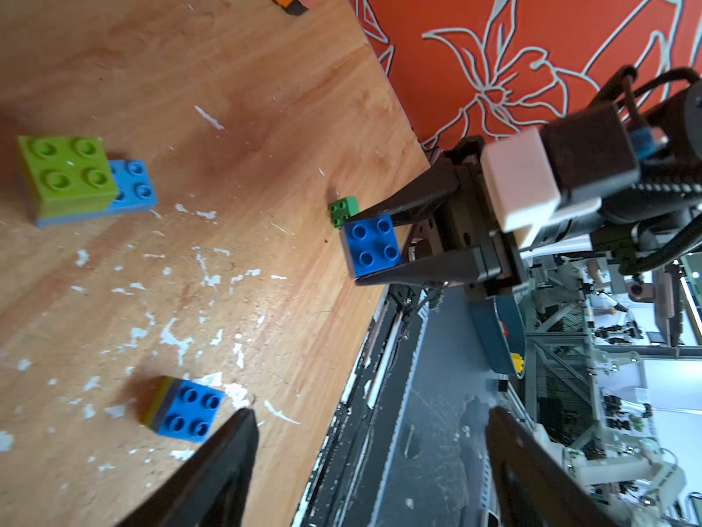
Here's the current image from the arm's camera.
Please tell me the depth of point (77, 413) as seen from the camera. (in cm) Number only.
19.9
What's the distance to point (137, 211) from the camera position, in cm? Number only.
23.3
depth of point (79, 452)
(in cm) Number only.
19.8
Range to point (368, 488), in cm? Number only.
37.1
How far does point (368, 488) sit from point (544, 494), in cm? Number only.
37.5
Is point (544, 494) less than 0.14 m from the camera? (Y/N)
Y
